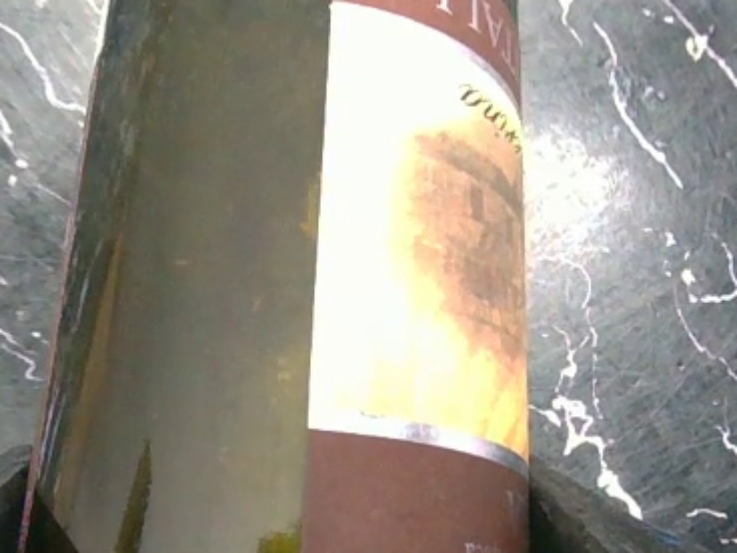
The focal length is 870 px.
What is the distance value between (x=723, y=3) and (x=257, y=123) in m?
0.19

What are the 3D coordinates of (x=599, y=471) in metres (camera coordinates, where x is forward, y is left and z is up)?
(0.285, -0.075, -0.064)

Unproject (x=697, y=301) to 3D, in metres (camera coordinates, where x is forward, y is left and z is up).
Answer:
(0.275, -0.100, -0.008)

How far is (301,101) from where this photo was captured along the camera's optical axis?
118mm

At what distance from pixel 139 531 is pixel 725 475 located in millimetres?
242

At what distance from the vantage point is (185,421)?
0.10 metres

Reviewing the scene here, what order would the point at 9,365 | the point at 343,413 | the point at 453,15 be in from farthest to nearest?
the point at 9,365 → the point at 453,15 → the point at 343,413

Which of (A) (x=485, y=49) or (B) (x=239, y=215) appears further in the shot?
(A) (x=485, y=49)

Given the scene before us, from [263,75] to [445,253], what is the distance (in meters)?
0.03

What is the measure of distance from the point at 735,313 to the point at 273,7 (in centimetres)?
20.5

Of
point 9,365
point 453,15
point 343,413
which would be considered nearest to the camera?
point 343,413

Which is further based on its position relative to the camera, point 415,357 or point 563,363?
point 563,363

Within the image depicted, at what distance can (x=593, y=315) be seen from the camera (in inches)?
10.73

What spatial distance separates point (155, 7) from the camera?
0.13 meters

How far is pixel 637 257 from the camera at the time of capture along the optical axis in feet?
0.89

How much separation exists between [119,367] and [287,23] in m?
0.05

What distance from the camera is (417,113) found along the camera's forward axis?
4.77 inches

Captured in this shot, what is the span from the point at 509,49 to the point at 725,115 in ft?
0.47

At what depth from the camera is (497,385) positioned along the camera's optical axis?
0.12 metres

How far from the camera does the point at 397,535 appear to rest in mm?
101

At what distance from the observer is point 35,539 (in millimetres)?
108

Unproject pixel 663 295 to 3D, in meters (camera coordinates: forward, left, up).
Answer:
(0.273, -0.089, -0.006)

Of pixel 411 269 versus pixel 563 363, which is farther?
pixel 563 363
